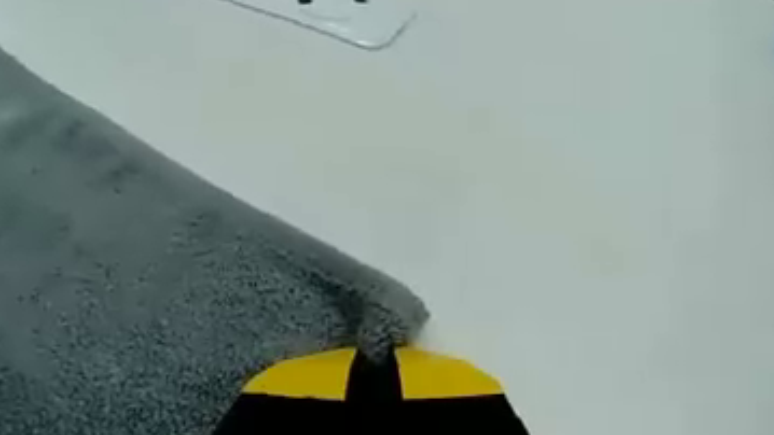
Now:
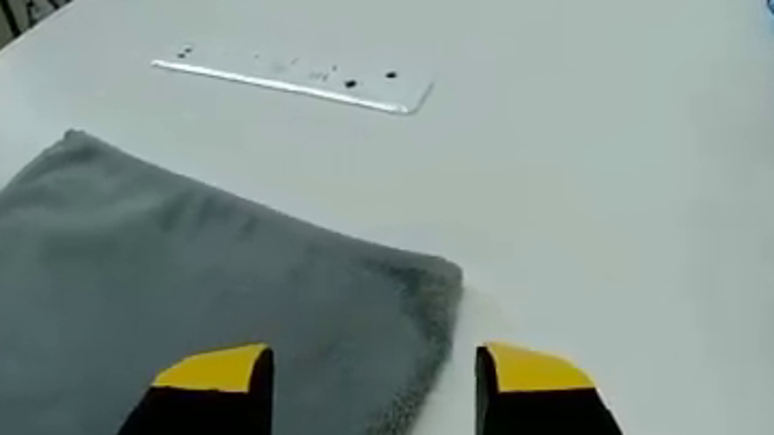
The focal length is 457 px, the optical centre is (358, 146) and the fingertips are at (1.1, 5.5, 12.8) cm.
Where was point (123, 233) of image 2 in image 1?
out of view
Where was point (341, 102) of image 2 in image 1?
[294, 22]
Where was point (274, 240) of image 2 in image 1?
[154, 194]
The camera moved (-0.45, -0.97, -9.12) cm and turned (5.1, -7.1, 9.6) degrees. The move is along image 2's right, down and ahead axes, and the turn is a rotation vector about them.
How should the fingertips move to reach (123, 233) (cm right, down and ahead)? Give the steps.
In image 1: out of view, so can't triangulate
Depth by eye: about 27.1 cm
Right of the camera: about -15.6 cm
Down from the camera: about 5.8 cm
From the fingertips = (right, down, depth) - fingertips = (-15.6, 5.8, 27.1) - (1.1, 5.5, 12.8) = (-16.7, 0.3, 14.3) cm
Between the fingers? no
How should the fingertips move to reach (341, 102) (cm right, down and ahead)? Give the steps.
In image 1: (294, 22)
Lens distortion: too large to triangulate
Depth by eye: about 34.9 cm
Right of the camera = (x - centre x) * depth / focal length = (341 - 358) * 34.9 / 457 = -1.3 cm
Down from the camera = (y - centre y) * depth / focal length = (102 - 146) * 34.9 / 457 = -3.4 cm
From the fingertips = (right, down, depth) - fingertips = (-1.3, -3.4, 34.9) - (1.1, 5.5, 12.8) = (-2.4, -8.9, 22.1) cm
Between the fingers? no
